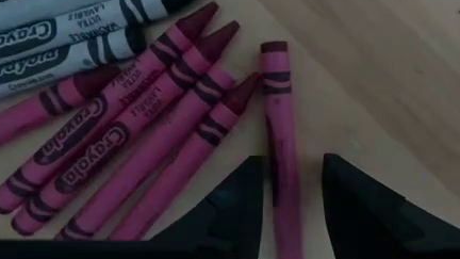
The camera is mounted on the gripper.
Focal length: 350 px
Judging by the photo, is the magenta crayon @ [121, 92] more to the left or more to the right than the purple-magenta crayon @ [46, 204]?
right
Moving the purple crayon @ [171, 133] toward the purple-magenta crayon @ [46, 204]: is that a move to the left or to the right in this view?
left
Should the purple-magenta crayon @ [46, 204] go down or up in the frame in order to reach the magenta crayon @ [121, 92]?
up
